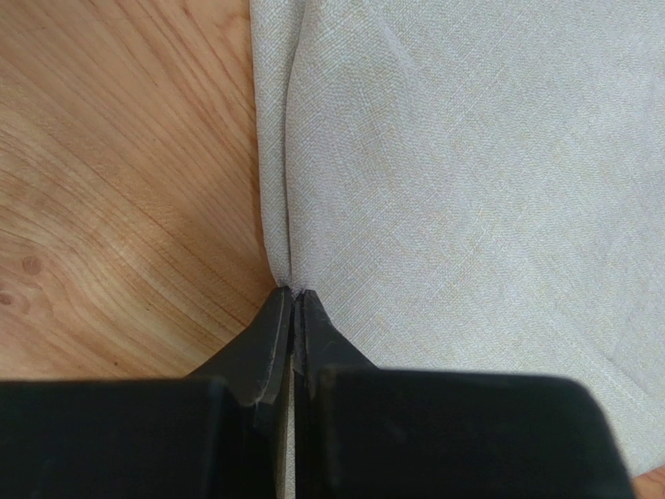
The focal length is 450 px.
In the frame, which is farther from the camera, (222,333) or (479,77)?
(479,77)

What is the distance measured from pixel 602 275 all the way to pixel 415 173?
12.4 cm

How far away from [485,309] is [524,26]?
11.7 centimetres

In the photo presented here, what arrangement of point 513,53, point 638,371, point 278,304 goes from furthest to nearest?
point 638,371, point 513,53, point 278,304

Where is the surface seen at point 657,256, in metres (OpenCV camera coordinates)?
(0.170, 0.004, 0.250)

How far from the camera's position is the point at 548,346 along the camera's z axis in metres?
0.22

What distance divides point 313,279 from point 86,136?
0.08m

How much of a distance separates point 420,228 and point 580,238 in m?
0.09

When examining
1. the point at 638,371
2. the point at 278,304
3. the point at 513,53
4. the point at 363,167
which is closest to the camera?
the point at 278,304

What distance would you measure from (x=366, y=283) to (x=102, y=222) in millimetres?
93

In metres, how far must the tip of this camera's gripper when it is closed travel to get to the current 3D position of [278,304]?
0.02

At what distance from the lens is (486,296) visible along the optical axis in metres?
0.20

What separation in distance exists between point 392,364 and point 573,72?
0.486ft

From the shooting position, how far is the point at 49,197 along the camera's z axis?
0.12m

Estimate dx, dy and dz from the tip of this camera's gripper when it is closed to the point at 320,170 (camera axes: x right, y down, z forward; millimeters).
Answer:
(10, -43, 3)

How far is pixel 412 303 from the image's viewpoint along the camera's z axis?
0.18 metres

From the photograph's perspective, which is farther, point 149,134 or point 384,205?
point 384,205

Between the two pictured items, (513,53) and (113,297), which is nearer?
(113,297)

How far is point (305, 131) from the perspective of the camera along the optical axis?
14.7cm

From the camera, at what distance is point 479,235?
7.46 inches

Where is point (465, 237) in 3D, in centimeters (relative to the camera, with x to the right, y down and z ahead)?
(5.3, -0.5, 18.6)

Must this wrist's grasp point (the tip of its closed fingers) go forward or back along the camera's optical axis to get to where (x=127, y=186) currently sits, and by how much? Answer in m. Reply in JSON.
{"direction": "back", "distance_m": 0.024}

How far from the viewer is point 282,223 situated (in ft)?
0.49

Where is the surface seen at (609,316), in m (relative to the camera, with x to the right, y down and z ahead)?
(0.138, 0.034, 0.237)

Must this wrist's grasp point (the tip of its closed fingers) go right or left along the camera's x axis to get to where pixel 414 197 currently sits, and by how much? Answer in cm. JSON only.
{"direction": "right", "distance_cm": 4.5}

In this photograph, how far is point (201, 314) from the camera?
140 millimetres

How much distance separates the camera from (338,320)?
16.4 centimetres
